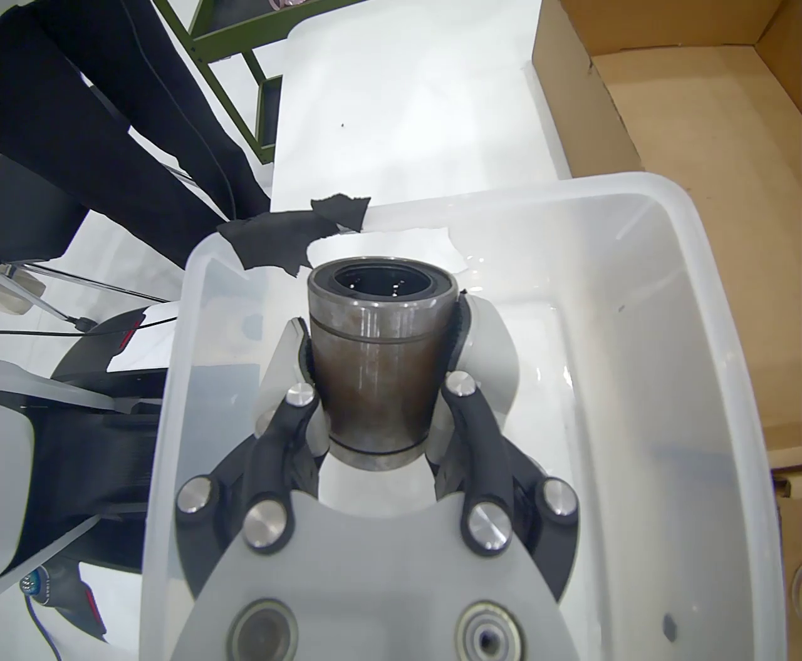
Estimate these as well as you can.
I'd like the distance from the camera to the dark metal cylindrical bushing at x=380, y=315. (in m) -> Approx. 0.08 meters.
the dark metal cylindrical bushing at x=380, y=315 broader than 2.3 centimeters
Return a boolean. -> True
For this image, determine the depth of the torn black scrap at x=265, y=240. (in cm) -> Approx. 12 centimeters.
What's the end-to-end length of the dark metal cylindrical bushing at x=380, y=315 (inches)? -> Approx. 3 inches.
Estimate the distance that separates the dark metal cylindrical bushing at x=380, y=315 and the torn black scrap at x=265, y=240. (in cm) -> Approx. 7 centimeters.
